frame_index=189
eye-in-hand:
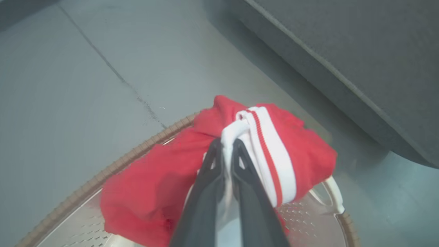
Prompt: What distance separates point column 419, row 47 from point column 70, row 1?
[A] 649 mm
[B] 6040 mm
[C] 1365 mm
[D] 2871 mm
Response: A

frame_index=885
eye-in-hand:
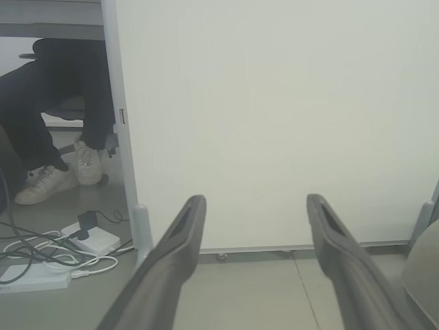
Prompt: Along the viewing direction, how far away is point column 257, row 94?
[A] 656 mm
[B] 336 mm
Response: A

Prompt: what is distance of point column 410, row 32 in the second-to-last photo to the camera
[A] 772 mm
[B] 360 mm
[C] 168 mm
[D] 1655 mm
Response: C

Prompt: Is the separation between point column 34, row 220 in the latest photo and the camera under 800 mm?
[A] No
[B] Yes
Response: A

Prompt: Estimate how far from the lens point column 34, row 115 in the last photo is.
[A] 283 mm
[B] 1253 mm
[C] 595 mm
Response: B

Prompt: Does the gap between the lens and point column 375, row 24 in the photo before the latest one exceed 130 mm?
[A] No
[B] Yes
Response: B

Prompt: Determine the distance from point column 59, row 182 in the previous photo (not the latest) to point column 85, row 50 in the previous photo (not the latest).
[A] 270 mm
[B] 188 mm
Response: A

